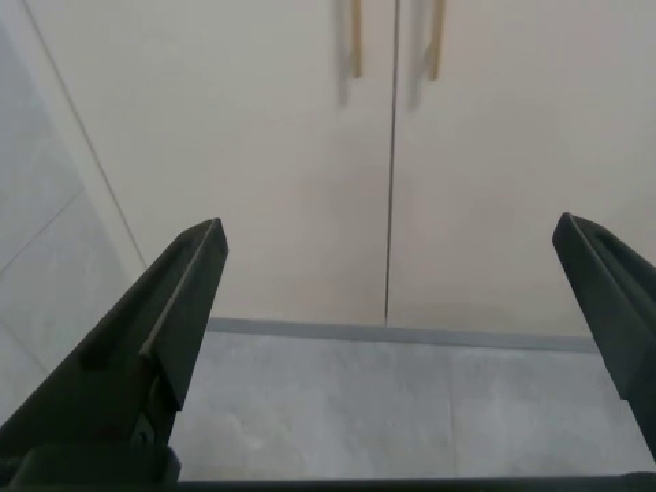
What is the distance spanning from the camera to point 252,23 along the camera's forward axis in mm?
476

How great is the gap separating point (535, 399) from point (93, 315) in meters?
0.75

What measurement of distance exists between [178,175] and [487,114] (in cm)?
41.1

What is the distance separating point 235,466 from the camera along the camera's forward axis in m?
0.73

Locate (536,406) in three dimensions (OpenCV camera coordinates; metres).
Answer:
(0.373, 0.289, 0.757)

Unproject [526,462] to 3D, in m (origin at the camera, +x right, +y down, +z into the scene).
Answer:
(0.326, 0.356, 0.690)

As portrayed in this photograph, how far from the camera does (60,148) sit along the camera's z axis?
60.5cm

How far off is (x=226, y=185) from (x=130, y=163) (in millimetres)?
131

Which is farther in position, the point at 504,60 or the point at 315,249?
the point at 315,249

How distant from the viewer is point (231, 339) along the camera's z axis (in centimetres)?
91.7

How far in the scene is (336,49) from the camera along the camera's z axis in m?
0.48

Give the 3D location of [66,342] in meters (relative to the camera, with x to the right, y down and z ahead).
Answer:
(-0.365, 0.135, 0.632)

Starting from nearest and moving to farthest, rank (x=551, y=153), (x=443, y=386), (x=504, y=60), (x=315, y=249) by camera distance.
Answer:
(x=504, y=60) < (x=551, y=153) < (x=315, y=249) < (x=443, y=386)

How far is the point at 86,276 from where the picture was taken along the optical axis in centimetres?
66.8

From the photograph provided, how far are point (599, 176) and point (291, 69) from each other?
1.312ft

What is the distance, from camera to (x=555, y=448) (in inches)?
27.53

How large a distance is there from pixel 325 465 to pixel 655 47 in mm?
724

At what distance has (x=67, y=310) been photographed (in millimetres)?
632

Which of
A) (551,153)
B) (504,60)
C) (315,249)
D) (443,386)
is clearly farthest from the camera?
(443,386)

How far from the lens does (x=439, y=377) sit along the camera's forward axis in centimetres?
81.8

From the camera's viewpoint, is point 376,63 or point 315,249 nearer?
point 376,63

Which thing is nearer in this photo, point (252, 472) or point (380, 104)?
point (380, 104)

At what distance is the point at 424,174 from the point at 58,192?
485 mm
